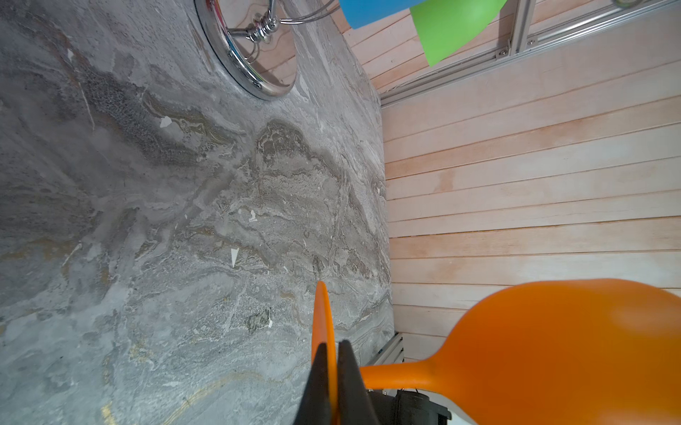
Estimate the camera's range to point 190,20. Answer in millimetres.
It's about 239 millimetres away.
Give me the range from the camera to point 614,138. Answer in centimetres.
Approximately 55.9 centimetres.
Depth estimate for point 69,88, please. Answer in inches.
Depth: 6.3 inches.
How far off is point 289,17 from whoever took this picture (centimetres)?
I'd estimate 38.8 centimetres.
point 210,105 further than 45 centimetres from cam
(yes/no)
no
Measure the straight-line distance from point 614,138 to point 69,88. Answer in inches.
Around 36.7 inches, point to point.
